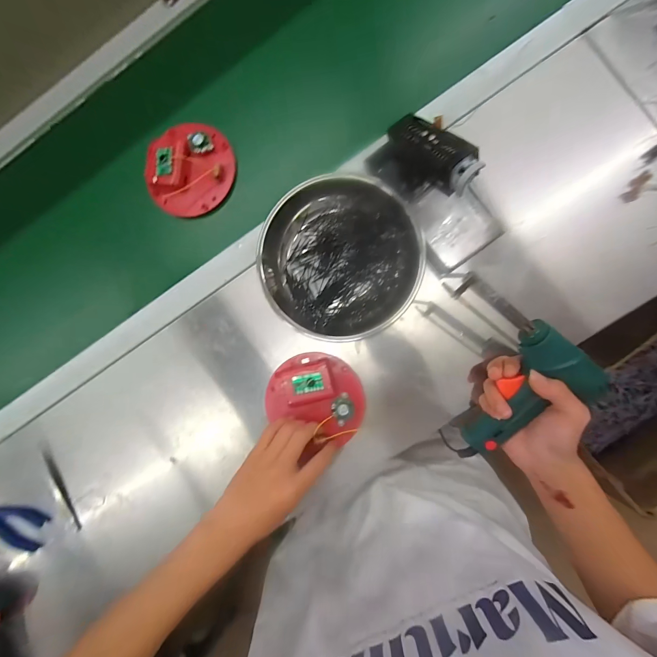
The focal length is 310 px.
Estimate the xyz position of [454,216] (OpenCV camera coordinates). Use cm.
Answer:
(14.9, -13.2, 36.5)

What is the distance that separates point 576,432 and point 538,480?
0.070 metres

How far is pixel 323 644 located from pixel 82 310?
4.470 feet

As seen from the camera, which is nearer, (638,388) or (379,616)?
(379,616)

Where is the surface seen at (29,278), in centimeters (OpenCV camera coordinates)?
(-89.8, -14.9, 95.8)

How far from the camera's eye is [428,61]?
0.850 m

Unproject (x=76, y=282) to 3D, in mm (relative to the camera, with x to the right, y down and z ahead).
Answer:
(-879, -161, 1108)

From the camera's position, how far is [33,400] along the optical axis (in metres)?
0.443

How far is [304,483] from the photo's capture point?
1.105 ft

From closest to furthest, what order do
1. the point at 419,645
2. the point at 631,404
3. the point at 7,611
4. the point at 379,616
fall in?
1. the point at 419,645
2. the point at 379,616
3. the point at 7,611
4. the point at 631,404

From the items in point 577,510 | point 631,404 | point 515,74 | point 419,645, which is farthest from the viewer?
point 631,404

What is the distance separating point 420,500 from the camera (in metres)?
0.367

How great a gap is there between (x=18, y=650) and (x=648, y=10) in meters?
1.133

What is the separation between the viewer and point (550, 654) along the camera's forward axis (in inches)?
7.14

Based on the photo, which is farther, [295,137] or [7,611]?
[295,137]

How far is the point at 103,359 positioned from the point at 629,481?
1162 mm

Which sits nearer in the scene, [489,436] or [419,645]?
[419,645]

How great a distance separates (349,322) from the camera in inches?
15.28

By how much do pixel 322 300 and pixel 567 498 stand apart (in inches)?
13.15

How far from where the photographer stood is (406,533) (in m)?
0.344

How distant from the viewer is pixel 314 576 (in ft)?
1.239

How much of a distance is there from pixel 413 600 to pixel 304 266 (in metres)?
0.353

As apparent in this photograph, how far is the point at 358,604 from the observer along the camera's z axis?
0.284 metres
